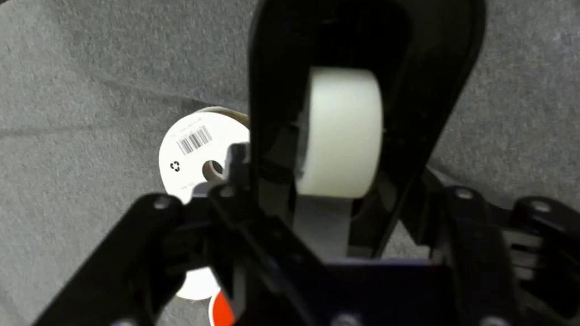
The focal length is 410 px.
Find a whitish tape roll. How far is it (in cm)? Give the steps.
Pixel: (342, 119)
Endpoints: (333, 196), (348, 69)
Size in pixels = sqrt((348 - 333)**2 + (196 - 69)**2) = 128 px
Real size ~ 4.0 cm
Depth = focal length * real size / size in pixels = 410 * 4.0 / 128 = 12.8 cm
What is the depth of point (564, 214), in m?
0.115
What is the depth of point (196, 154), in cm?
34.1
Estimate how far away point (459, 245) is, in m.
0.094
